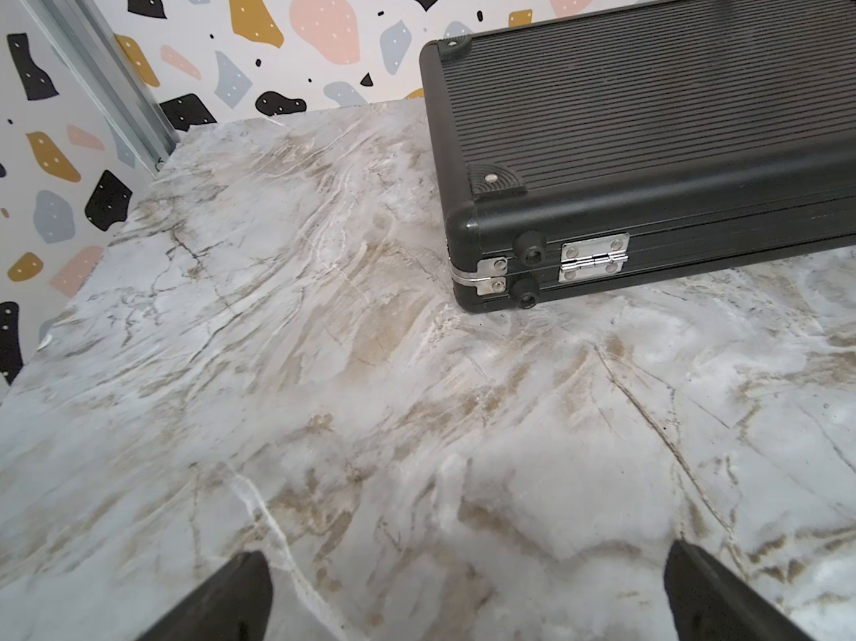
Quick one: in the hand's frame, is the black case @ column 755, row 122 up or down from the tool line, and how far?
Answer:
Move 8 centimeters up.
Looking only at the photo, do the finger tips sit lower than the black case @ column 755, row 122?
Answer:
Yes.
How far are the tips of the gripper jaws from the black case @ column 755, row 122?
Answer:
It's 22 centimeters.
